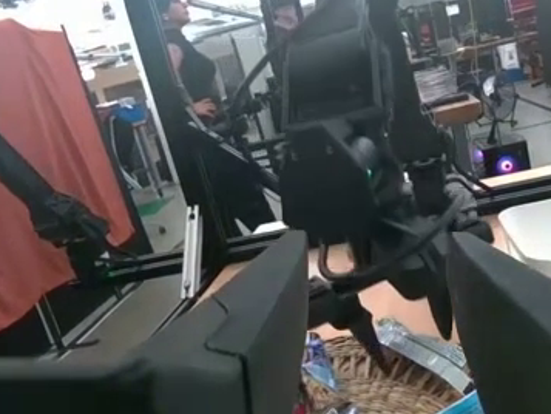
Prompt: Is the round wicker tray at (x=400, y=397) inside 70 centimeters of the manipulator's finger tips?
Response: yes

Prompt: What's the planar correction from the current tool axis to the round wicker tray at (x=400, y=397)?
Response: right 3.8 centimeters, down 25.0 centimeters

